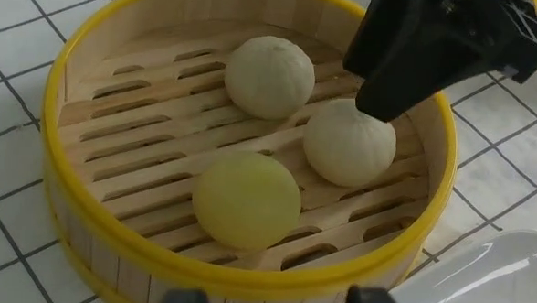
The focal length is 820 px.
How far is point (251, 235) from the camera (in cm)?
41.4
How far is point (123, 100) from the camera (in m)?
0.488
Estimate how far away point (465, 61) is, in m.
0.391
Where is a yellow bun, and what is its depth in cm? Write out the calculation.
Position in the image: (247, 199)
Edge pixels: (212, 164), (282, 238)
Span in the image = sqrt((282 - 212)^2 + (238 - 164)^2) = 102 px
Physical span ≈ 5.3 cm
Depth = focal length * physical span / span in the image = 820 * 5.3 / 102 = 42.6 cm
